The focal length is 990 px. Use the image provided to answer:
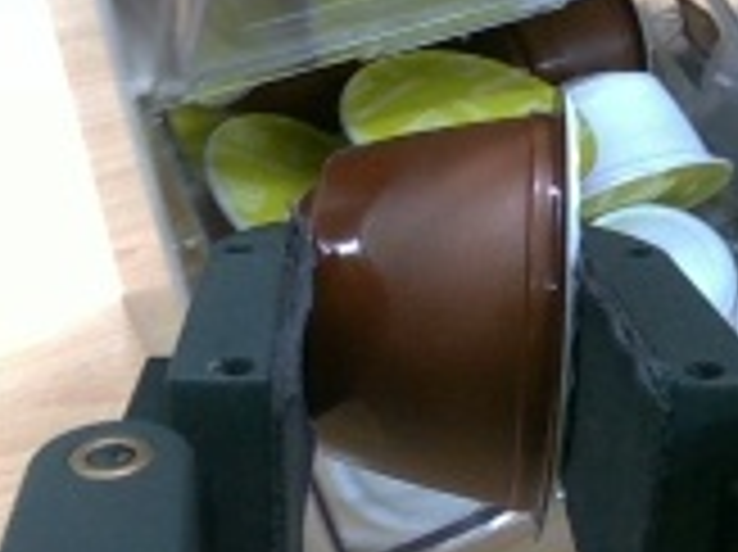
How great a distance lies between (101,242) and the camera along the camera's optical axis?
33.8 cm

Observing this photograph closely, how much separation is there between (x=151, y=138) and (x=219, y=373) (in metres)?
0.105

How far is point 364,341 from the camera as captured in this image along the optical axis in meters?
0.101

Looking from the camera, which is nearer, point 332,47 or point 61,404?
point 332,47

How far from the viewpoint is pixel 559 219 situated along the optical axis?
97 millimetres

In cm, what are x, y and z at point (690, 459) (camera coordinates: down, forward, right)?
(1.4, 7.4, 2.4)

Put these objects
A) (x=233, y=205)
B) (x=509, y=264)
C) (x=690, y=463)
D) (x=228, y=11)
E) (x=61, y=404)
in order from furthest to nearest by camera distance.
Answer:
(x=61, y=404) → (x=233, y=205) → (x=228, y=11) → (x=509, y=264) → (x=690, y=463)

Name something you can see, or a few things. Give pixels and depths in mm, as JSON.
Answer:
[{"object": "brown coffee capsule", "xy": [436, 332], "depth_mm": 96}]

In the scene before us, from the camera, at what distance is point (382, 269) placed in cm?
9.8

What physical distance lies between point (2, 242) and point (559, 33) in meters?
0.204

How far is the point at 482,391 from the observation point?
3.83 inches

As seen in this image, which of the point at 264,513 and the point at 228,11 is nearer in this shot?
the point at 264,513

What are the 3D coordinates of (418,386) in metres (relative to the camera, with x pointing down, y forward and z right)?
(0.011, 0.099, 0.005)

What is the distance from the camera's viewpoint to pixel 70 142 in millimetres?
381

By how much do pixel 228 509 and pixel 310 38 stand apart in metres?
0.116

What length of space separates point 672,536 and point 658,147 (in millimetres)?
151

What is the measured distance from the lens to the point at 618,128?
215 millimetres

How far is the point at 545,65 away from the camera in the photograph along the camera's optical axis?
23.7cm
